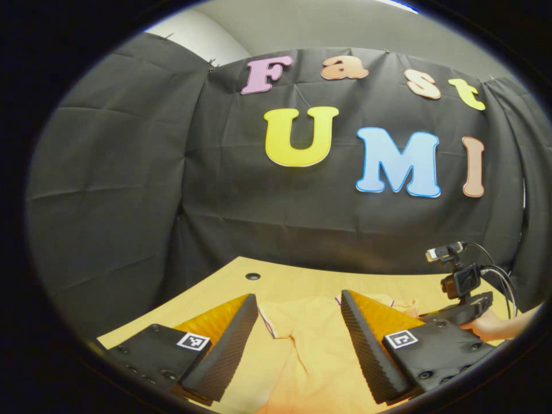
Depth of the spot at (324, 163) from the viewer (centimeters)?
~76.2 cm
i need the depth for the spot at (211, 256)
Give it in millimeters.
~989 mm
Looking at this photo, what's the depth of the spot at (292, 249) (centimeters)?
~82.9 cm
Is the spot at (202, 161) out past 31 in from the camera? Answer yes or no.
yes
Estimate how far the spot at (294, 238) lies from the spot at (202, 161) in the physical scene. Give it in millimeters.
~719 mm
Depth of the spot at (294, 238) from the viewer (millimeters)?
~822 mm
